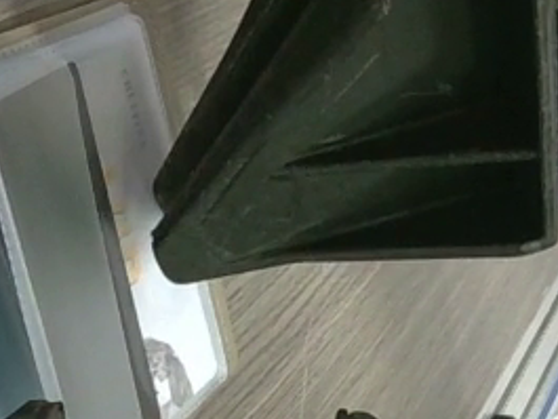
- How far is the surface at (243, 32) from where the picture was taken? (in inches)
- around 7 in
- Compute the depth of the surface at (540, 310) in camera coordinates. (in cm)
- around 54 cm
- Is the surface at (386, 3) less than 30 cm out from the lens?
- yes
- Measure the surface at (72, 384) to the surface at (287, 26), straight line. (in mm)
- around 82 mm
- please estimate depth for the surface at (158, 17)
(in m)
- around 0.23 m
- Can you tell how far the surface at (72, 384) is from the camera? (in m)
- around 0.18 m
